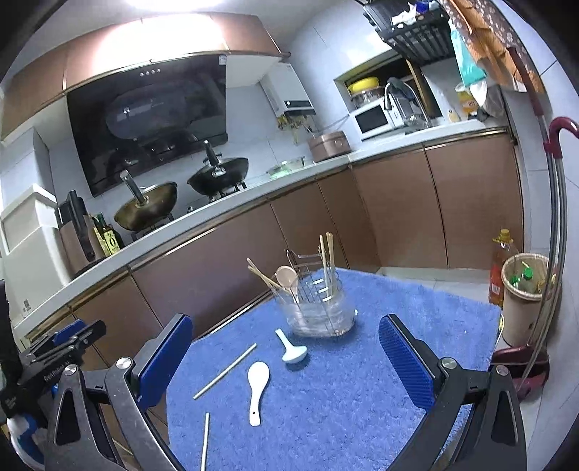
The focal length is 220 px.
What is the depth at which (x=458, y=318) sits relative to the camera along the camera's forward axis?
294 millimetres

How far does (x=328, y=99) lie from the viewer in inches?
59.98

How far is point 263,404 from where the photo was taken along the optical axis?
0.314 m

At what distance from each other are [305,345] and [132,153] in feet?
3.975

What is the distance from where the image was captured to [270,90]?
1394 millimetres

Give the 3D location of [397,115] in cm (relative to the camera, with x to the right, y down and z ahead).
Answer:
(75.7, -93.1, 116.2)

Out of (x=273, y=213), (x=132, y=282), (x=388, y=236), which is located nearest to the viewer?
(x=132, y=282)

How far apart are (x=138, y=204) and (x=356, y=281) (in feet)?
2.608

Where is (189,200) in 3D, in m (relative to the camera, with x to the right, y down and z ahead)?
(-0.573, -0.305, 1.204)

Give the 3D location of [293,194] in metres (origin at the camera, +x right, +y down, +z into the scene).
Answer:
(0.032, -0.243, 0.923)

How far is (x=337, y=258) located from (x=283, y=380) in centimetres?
80.2

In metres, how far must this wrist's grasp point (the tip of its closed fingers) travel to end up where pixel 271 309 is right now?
0.517

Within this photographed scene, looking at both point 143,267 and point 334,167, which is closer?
point 143,267

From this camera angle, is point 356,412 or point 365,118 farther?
point 365,118

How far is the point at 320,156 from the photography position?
61.36 inches

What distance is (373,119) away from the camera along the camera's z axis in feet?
4.402

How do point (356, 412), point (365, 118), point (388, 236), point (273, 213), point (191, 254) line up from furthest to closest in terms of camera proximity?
point (365, 118), point (388, 236), point (273, 213), point (191, 254), point (356, 412)

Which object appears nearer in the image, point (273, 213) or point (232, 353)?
point (232, 353)

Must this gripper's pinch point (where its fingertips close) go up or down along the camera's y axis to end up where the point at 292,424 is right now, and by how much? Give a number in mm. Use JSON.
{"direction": "down", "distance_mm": 220}

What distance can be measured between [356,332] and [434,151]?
0.887 meters

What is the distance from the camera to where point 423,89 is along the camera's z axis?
93.8cm

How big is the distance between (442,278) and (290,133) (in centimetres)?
151.7

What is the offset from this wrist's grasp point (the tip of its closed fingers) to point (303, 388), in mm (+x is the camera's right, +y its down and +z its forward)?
(29, 192, 195)

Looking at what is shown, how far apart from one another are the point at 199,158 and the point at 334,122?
114.1cm

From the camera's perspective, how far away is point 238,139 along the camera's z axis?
1378 millimetres

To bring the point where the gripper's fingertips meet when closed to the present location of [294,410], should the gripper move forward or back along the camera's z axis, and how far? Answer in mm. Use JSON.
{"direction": "forward", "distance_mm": 156}

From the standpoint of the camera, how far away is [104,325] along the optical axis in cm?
17.7
